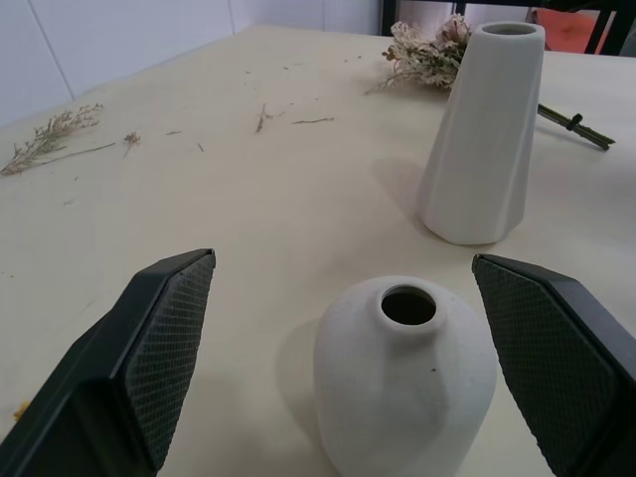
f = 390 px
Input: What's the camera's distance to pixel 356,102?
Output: That's 49.1cm.
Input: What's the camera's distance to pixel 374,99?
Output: That's 49.4cm.
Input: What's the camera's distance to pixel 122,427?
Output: That's 6.1cm.
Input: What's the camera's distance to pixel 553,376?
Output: That's 7.0cm.
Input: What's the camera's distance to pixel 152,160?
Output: That's 40.4cm.
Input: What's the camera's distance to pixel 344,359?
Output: That's 13.0cm.
